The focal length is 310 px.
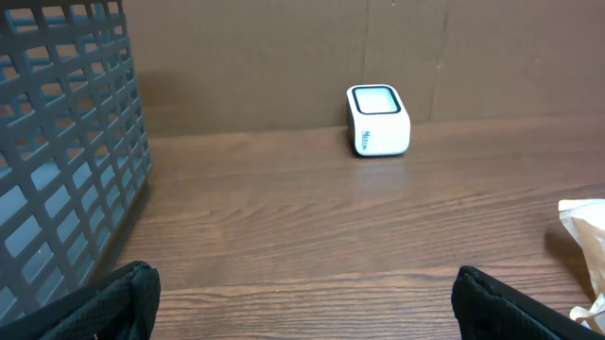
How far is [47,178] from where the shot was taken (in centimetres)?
21.5

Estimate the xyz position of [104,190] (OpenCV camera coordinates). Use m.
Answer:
(-0.183, 0.018, 0.280)

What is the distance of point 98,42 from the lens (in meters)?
0.290

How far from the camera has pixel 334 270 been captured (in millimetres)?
308

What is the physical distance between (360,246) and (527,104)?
0.544m

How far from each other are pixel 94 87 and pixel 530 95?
743 millimetres

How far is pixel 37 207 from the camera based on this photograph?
0.638 ft

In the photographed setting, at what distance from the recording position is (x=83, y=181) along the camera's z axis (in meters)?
0.250

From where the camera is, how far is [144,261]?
0.327 m

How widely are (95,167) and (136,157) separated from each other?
9.3 cm

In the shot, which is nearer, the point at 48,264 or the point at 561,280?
the point at 48,264

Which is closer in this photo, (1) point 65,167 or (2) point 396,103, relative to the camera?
(1) point 65,167

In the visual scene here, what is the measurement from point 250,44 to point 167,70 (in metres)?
0.161

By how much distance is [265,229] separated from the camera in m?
0.365

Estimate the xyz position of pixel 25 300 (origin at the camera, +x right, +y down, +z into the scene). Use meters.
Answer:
(-0.168, 0.079, 0.185)

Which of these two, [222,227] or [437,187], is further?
[437,187]

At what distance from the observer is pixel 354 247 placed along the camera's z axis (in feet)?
1.098

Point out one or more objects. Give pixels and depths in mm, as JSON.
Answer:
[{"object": "scanner", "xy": [379, 120], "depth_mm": 484}]
